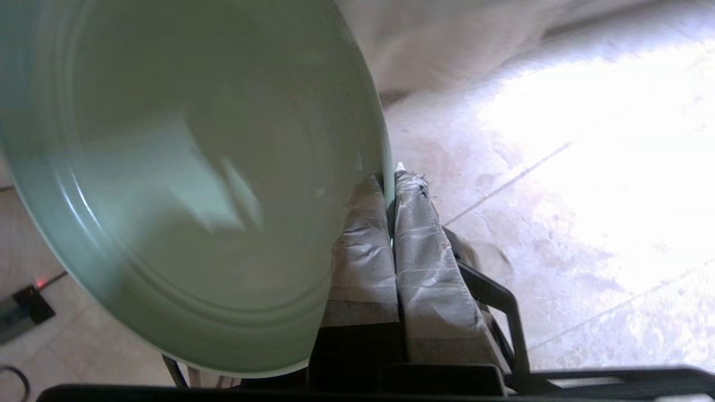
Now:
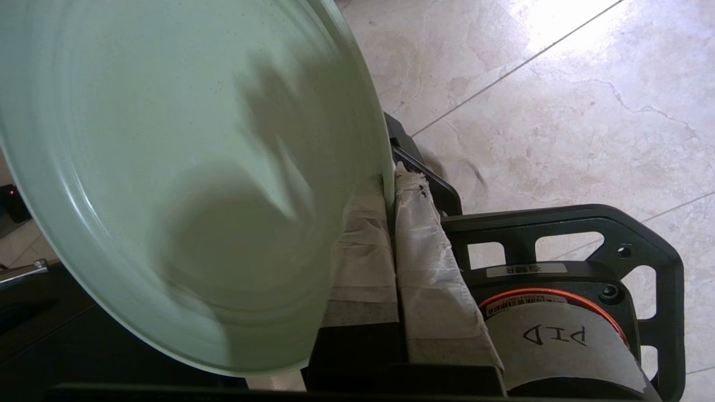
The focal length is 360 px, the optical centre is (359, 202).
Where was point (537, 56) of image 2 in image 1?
[553, 156]
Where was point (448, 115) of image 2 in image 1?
[477, 206]
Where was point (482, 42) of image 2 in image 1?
[505, 145]
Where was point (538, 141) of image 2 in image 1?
[558, 225]
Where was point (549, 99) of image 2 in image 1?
[565, 190]
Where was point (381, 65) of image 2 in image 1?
[414, 165]
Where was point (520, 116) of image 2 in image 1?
[542, 205]
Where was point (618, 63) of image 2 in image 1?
[621, 159]
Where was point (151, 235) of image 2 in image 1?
out of view
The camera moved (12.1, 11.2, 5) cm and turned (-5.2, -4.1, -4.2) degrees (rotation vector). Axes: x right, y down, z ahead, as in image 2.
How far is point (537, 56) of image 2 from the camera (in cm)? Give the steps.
In image 1: (553, 156)
Lens distortion: small
Corrected for the turn = (553, 156) rotated by (5.2, 4.1, 4.2) degrees = (595, 136)
Shift in y = 136 - 56 = 80 px
Pixels from centre = 136 - 202 = -66 px
Depth = (focal length * move down - pixels from centre * move ahead) / shift = (360 * 11.2 - (-66) * 5) / 80 = (4032 - (-330)) / 80 = 4362 / 80 = 54.5 cm
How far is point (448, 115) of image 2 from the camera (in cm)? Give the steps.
In image 1: (477, 206)
Lens distortion: small
Corrected for the turn = (477, 206) rotated by (5.2, 4.1, 4.2) degrees = (507, 183)
Shift in y = 183 - 115 = 68 px
Pixels from centre = 183 - 202 = -19 px
Depth = (focal length * move down - pixels from centre * move ahead) / shift = (360 * 11.2 - (-19) * 5) / 68 = (4032 - (-95)) / 68 = 4127 / 68 = 60.7 cm
